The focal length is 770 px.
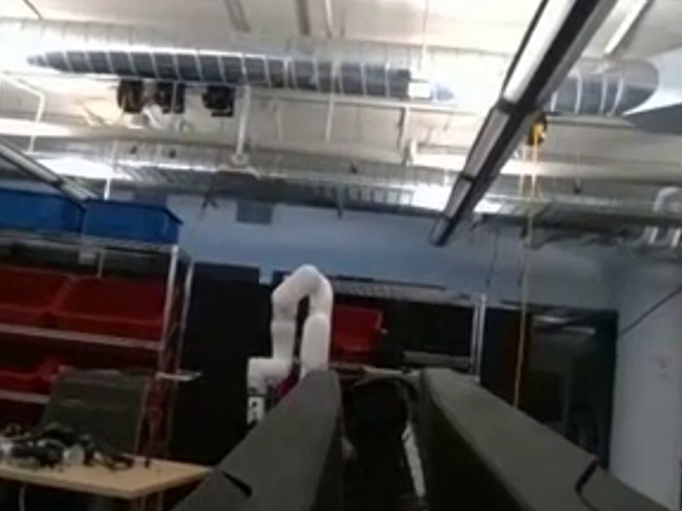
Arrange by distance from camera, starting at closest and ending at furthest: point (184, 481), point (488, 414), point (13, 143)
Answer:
point (488, 414)
point (184, 481)
point (13, 143)

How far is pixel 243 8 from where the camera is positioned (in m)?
3.811

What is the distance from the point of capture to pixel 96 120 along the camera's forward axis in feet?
15.763

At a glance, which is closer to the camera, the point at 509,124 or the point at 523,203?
the point at 509,124

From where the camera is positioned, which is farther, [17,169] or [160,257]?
[17,169]

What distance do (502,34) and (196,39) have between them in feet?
4.943

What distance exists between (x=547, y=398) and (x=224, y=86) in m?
2.826

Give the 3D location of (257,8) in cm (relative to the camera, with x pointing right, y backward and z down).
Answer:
(-41.6, -380.4, -121.7)

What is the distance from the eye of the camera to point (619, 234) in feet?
17.142

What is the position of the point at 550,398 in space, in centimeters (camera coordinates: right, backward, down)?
(134.1, -500.9, 92.2)

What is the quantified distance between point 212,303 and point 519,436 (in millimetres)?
3658

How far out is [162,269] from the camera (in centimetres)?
362.1

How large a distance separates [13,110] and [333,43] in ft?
7.348

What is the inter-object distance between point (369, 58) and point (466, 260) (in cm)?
187.5

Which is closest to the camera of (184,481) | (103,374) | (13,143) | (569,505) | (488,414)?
(569,505)

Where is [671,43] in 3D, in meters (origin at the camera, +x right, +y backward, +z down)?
(1.629, -3.902, -1.045)

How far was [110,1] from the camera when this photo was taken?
382.1cm

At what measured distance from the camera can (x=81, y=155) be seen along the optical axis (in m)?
4.939

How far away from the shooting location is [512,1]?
3588 mm

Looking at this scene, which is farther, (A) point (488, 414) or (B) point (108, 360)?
(B) point (108, 360)

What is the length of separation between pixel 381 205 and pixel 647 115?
72.27 inches

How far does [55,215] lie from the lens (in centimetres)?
358.6

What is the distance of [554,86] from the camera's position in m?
2.923
